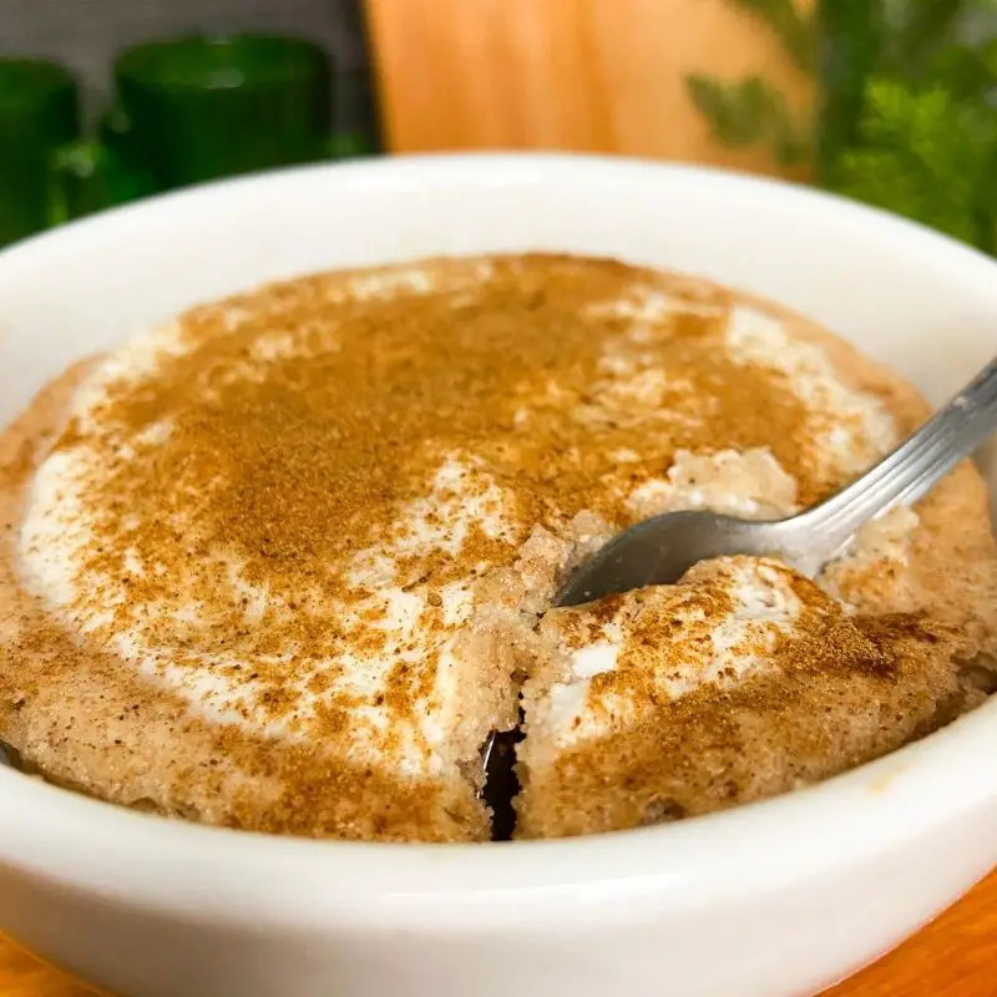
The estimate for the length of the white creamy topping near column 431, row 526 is 3.5 in.
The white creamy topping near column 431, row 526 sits 7.1 in from the camera.
